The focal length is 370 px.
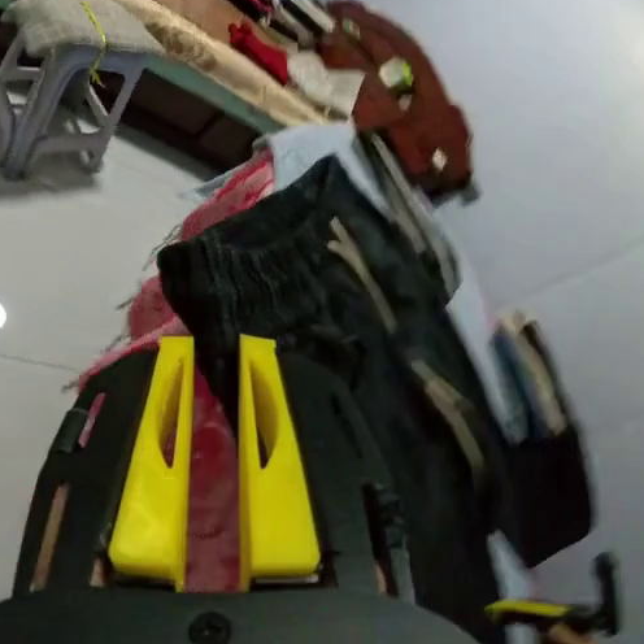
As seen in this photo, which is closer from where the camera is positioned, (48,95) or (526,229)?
(48,95)

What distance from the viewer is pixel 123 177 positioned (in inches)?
52.82

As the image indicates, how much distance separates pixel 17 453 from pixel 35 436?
7.2cm

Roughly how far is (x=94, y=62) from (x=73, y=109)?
0.62 m

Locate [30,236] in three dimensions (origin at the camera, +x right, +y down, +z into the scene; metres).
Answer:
(-0.936, -0.309, 0.927)

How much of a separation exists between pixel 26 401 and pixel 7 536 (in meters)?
0.38

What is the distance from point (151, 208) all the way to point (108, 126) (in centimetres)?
39.9

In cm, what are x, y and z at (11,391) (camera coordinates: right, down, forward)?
(-83.1, 18.4, 73.1)

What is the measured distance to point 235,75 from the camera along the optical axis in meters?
1.38

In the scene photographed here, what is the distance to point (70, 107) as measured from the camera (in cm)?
121.4

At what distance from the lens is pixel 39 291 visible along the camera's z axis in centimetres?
90.0

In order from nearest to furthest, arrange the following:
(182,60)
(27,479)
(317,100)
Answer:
(27,479) < (182,60) < (317,100)

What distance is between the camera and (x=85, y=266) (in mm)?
1063

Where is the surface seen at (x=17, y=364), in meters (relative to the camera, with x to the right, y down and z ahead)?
(-0.840, 0.110, 0.772)

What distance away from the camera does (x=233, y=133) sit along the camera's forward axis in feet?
5.66

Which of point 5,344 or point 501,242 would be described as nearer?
point 5,344

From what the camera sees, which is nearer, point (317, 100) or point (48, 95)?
point (48, 95)

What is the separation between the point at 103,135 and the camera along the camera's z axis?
3.664ft

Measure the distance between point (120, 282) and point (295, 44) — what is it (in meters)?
2.07

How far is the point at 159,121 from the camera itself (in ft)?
5.15

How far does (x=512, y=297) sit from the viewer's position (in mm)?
1599

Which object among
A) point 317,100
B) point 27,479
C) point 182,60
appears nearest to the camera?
point 27,479

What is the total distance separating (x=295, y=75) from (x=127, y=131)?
3.048 ft
